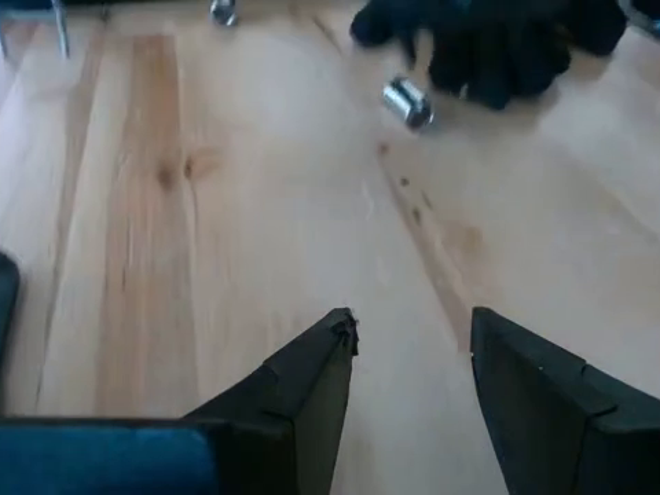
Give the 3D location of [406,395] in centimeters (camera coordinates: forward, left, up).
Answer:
(12.7, -2.2, -4.3)

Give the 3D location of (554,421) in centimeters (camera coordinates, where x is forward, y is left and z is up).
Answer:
(6.3, -3.4, -2.6)

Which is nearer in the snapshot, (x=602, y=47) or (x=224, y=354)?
(x=224, y=354)

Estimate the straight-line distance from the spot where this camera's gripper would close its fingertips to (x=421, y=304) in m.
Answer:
0.042

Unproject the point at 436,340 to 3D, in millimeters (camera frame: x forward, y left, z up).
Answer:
(139, -34, -30)

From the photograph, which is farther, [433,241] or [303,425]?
[433,241]

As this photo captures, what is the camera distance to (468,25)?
0.227 meters

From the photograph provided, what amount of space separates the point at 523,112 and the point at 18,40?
31.5cm

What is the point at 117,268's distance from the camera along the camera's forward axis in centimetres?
16.7

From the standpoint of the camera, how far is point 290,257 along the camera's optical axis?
6.54 inches

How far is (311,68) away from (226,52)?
58mm

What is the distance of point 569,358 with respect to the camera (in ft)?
0.241

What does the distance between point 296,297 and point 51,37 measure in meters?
0.273

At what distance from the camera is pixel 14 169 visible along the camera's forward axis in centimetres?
21.0

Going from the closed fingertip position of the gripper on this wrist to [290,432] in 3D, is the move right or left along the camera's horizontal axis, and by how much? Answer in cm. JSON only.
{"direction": "left", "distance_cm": 2.6}

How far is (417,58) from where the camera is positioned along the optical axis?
0.269 m

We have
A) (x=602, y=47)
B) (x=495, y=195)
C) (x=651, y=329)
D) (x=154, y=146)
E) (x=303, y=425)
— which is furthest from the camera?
(x=602, y=47)

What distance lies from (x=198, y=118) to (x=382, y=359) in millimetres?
162

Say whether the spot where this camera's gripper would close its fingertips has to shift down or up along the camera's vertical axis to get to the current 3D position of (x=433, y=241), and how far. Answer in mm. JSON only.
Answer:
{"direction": "up", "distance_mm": 22}

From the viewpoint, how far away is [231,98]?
0.246 m

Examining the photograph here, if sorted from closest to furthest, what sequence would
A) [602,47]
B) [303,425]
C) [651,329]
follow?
[303,425], [651,329], [602,47]

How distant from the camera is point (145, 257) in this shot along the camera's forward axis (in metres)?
0.170

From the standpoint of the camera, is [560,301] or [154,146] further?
[154,146]

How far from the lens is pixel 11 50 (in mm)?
294

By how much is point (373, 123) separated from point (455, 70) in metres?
0.055

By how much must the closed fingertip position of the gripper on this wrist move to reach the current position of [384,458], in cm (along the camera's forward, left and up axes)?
(0.8, 0.7, -3.6)
